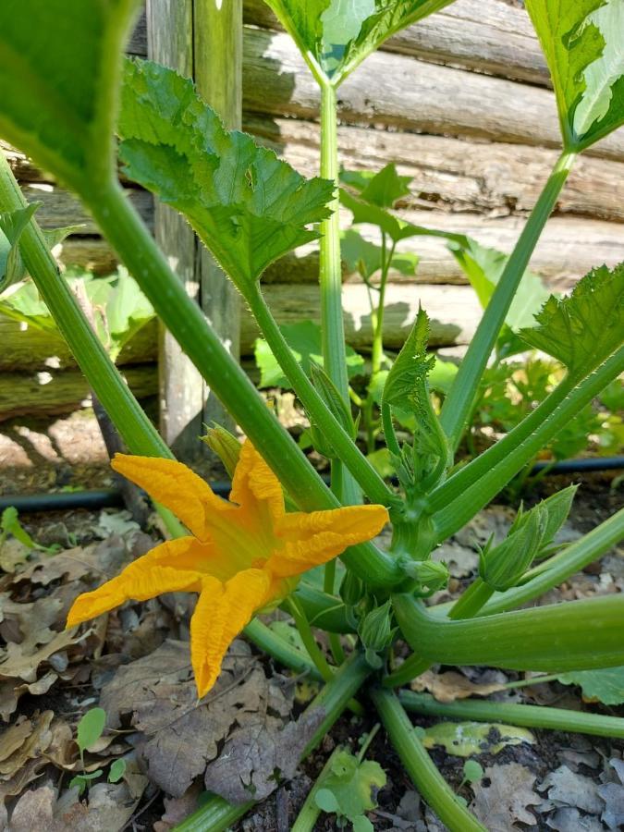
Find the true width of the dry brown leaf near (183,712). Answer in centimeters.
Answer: 8.0
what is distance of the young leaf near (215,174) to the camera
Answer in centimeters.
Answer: 42.1
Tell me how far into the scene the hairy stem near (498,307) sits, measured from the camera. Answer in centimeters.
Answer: 56.8
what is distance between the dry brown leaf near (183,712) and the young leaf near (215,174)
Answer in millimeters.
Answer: 306
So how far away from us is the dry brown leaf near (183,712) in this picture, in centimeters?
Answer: 52.9
